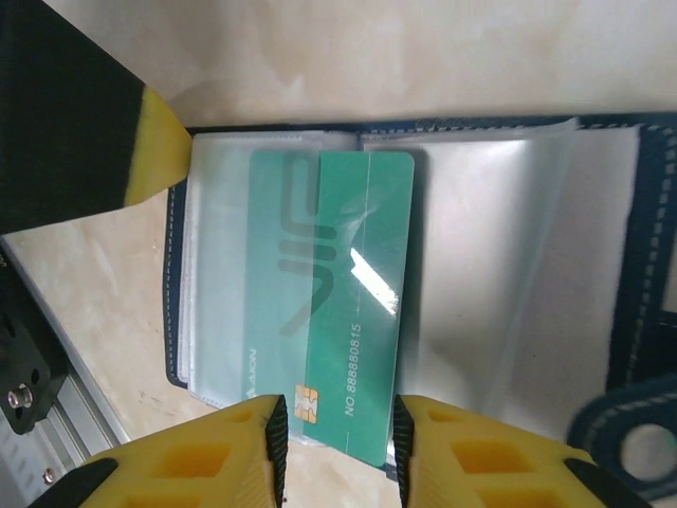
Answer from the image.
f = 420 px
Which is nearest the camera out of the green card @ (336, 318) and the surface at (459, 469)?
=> The surface at (459, 469)
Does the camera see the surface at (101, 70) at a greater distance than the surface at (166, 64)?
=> Nope
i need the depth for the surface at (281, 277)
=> Approx. 12.9 cm
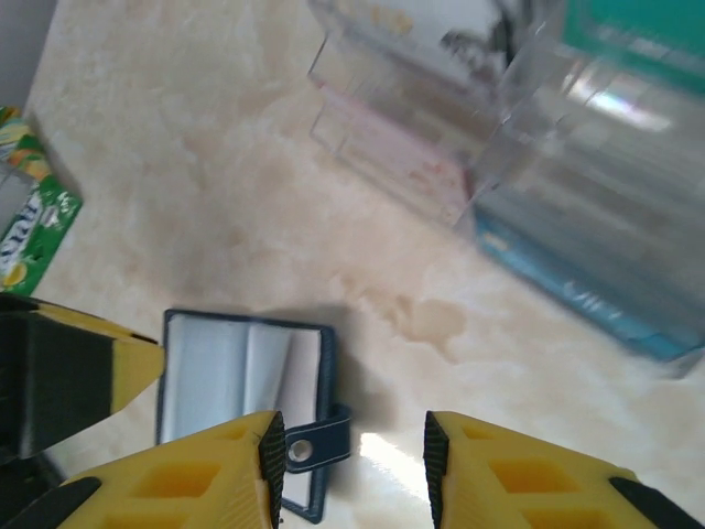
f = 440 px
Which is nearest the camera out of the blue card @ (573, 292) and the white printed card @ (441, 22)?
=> The white printed card
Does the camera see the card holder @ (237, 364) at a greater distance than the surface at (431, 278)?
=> Yep
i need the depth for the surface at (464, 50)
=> Approx. 14.6 cm
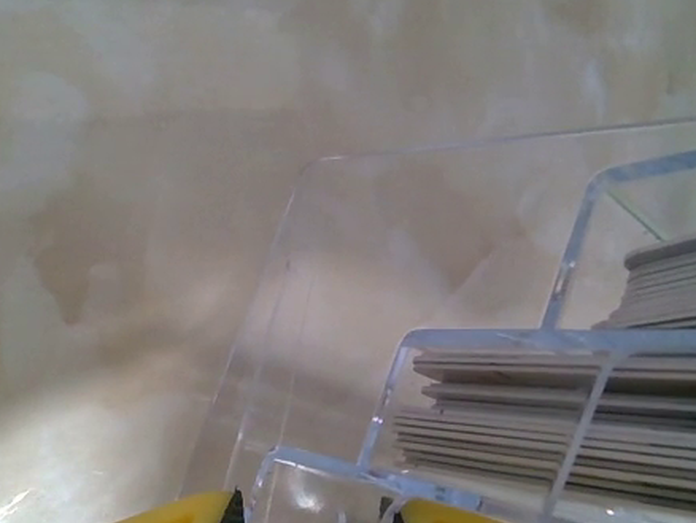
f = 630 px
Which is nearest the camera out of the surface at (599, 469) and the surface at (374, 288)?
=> The surface at (599, 469)
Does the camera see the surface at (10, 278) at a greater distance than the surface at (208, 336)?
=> Nope
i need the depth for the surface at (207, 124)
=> Approx. 11.9 cm
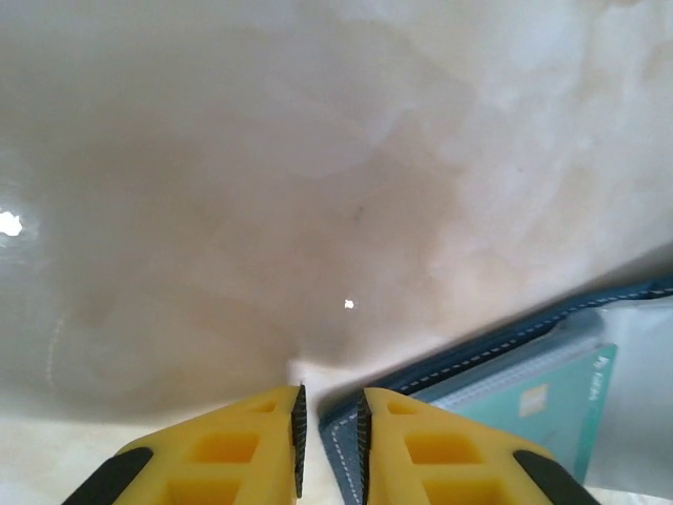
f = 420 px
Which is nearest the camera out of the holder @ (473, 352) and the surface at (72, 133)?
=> The surface at (72, 133)
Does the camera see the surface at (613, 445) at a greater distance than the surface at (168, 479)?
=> Yep
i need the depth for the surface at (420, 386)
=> Approx. 10.7 cm
